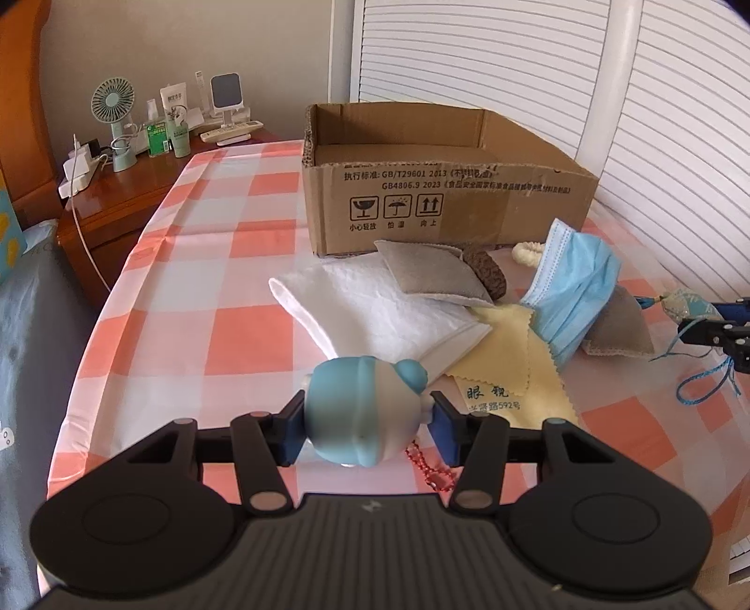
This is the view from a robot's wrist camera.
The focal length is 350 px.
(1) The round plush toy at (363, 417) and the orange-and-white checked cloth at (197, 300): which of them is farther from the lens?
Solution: The orange-and-white checked cloth sits farther back.
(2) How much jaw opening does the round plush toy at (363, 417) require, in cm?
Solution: That'd be about 4.0 cm.
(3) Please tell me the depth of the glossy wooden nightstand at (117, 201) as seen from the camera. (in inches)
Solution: The camera is 17.5 in from the glossy wooden nightstand at (117, 201).
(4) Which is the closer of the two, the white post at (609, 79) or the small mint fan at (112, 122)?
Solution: Looks like the white post.
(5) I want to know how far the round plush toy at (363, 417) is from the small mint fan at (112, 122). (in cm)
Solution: The distance is about 76.3 cm.
